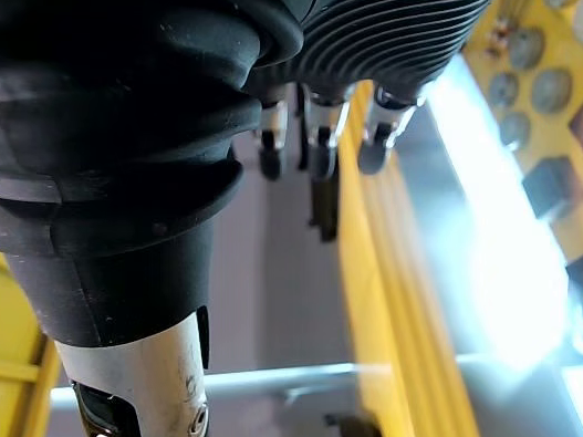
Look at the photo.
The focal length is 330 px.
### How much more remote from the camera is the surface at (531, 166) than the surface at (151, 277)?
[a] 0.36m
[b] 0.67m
[b]

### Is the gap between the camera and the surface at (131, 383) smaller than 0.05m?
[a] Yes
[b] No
[b]

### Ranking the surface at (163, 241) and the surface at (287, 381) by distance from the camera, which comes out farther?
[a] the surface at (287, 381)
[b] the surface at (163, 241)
[a]

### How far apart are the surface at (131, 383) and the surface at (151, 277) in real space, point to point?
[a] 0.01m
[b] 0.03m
[b]

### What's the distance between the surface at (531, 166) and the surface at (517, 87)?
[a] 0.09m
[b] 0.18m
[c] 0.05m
[b]

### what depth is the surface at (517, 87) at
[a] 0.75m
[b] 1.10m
[a]

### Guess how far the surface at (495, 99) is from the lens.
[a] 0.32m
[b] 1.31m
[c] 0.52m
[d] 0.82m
[d]

